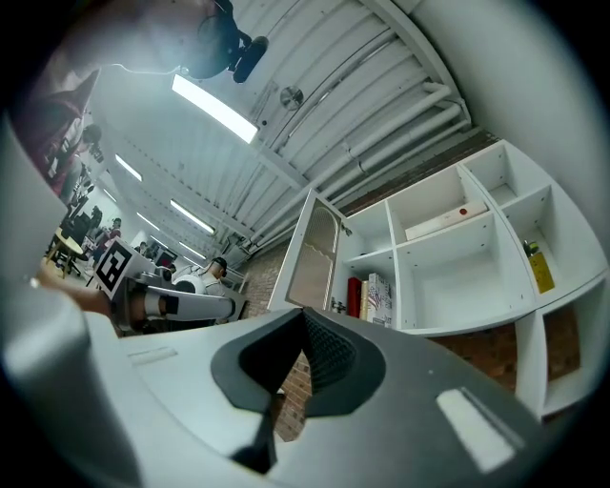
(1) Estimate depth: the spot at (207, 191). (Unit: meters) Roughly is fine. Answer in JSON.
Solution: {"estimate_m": 2.4}
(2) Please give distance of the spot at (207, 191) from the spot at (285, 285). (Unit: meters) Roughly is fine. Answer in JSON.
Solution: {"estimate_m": 2.9}
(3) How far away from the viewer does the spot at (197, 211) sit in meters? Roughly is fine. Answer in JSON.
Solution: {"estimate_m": 2.8}
